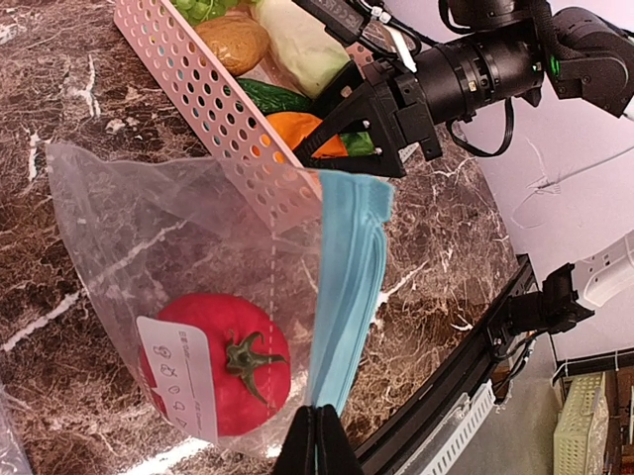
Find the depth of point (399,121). About 199 mm.
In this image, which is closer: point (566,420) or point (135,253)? Point (135,253).
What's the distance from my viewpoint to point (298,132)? About 241 mm.
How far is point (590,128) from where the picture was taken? About 467 mm.
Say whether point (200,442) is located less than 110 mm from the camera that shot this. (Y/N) N.
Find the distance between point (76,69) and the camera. About 215 mm.
